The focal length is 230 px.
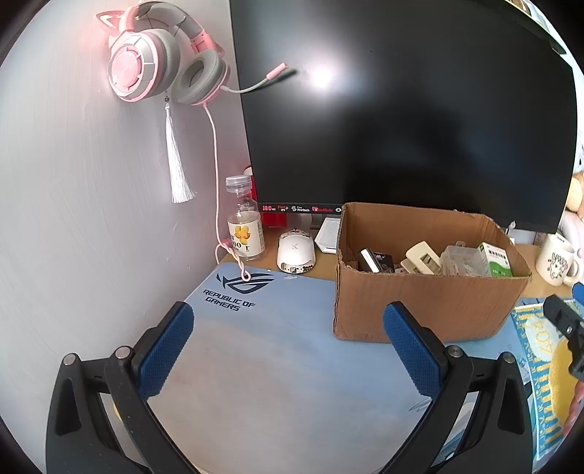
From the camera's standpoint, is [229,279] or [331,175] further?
[229,279]

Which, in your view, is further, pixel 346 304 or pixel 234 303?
pixel 234 303

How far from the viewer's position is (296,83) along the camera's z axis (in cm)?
23.4

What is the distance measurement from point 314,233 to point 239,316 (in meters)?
0.23

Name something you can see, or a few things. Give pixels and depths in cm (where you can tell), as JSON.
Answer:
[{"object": "white mouse", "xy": [296, 252], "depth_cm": 35.9}, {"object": "small clear bottle", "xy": [245, 222]}, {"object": "white tassel", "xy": [177, 160], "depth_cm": 28.6}, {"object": "pink cat-ear headset", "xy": [160, 58]}, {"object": "blue desk mat", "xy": [255, 346], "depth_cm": 23.8}]

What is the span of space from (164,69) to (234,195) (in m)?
0.22

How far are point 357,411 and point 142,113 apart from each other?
43.4 cm

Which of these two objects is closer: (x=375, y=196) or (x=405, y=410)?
(x=405, y=410)

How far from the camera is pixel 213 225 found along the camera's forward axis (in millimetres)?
419

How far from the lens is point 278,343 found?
0.790 ft

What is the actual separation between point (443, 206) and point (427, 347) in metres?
0.29

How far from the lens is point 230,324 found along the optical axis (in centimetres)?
26.9

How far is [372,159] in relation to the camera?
0.884 feet

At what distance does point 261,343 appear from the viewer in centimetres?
24.2

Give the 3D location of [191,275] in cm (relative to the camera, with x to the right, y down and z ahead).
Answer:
(-17.5, 6.5, 37.2)

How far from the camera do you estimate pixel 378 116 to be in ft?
0.77

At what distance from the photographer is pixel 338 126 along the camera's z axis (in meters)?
0.26

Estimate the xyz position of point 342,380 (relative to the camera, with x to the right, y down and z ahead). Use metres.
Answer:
(0.054, 0.143, 0.190)
